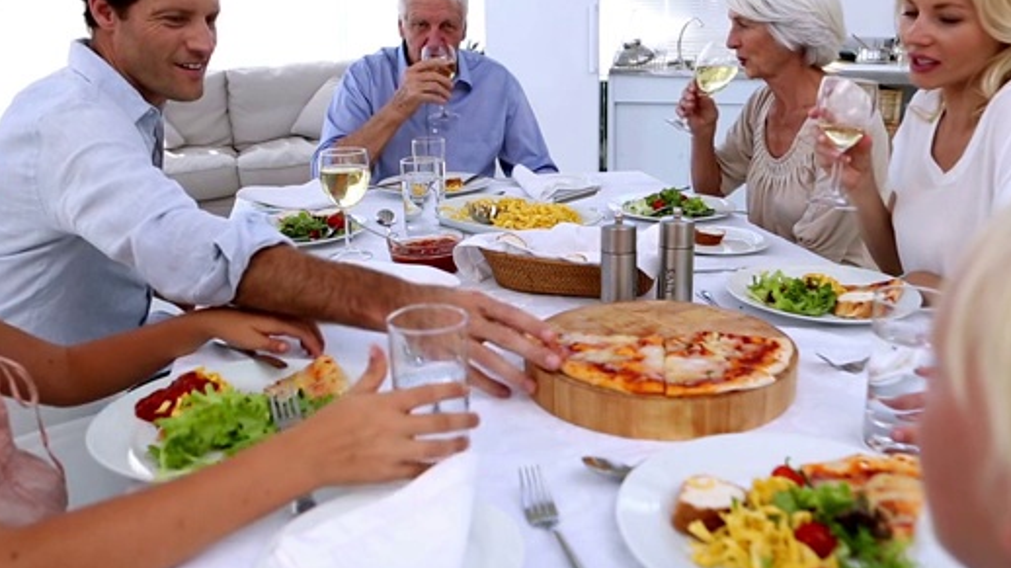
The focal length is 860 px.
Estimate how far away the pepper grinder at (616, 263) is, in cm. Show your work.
Edge pixels: (618, 213), (618, 301)
Actual span: about 14.6 cm
Span in pixels = 301 - 213 = 88 px
Depth = focal length * actual span / span in pixels = 860 * 14.6 / 88 = 142.7 cm
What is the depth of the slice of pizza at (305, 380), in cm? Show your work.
Edge pixels: (269, 395), (334, 359)
Actual span: about 9.6 cm
Span in pixels = sqrt((334 - 269)^2 + (395 - 359)^2) = 74 px
Depth = focal length * actual span / span in pixels = 860 * 9.6 / 74 = 111.6 cm
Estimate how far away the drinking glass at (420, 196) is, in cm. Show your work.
Edge pixels: (418, 156), (422, 235)
Actual span: about 18.5 cm
Span in pixels = sqrt((422 - 418)^2 + (235 - 156)^2) = 79 px
Depth = focal length * actual span / span in pixels = 860 * 18.5 / 79 = 201.4 cm
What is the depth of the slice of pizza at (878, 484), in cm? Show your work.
Edge pixels: (802, 465), (913, 534)
Actual span: about 13.1 cm
Span in pixels = sqrt((913 - 802)^2 + (534 - 465)^2) = 131 px
Depth = focal length * actual span / span in pixels = 860 * 13.1 / 131 = 86.0 cm
